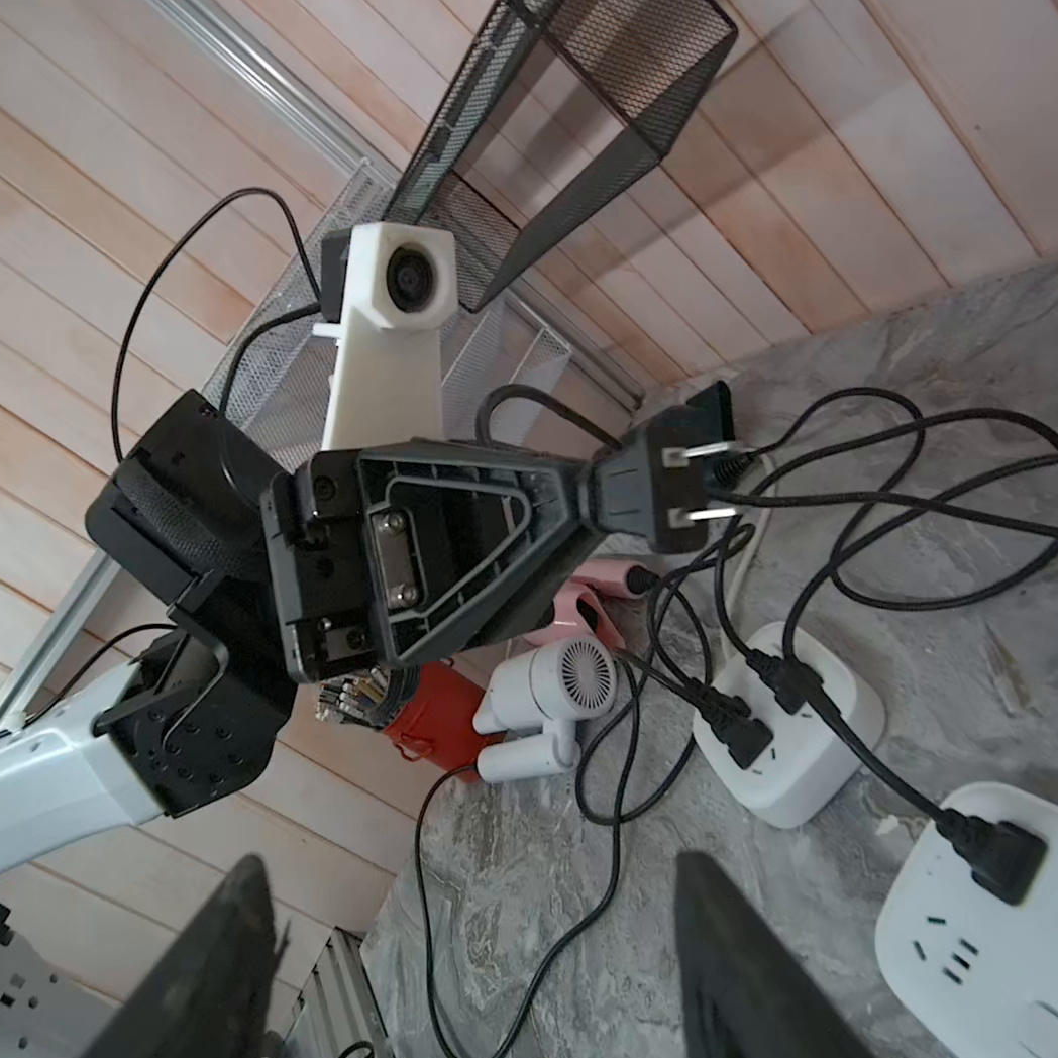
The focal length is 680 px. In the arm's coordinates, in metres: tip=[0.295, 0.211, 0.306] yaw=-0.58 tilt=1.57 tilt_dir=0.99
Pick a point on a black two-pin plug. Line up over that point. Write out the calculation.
Black two-pin plug: at (648, 498)
Spot straight below the gripper: right of the image
Error right in the image ~ 0.039 m, after correcting for the viewing angle (in raw pixels, the point is left of the landing spot)
Error up in the image ~ 0.079 m
Image right, in the arm's axes = (cos(yaw), sin(yaw)) = (cos(-0.58), sin(-0.58)) = (0.836, -0.548)
Image up, in the arm's axes = (-sin(yaw), cos(yaw)) = (0.548, 0.836)
Move = error right * image right + error up * image up = 0.039 * (0.836, -0.548) + 0.079 * (0.548, 0.836) = (0.076, 0.045) m
Target = tip + move = (0.295, 0.211) + (0.076, 0.045) = (0.371, 0.256) m
Length of the move = sqrt(0.076**2 + 0.045**2) = 0.088 m
Lined up before moving (within 0.02 m)? 0.088 >= 0.02, so no
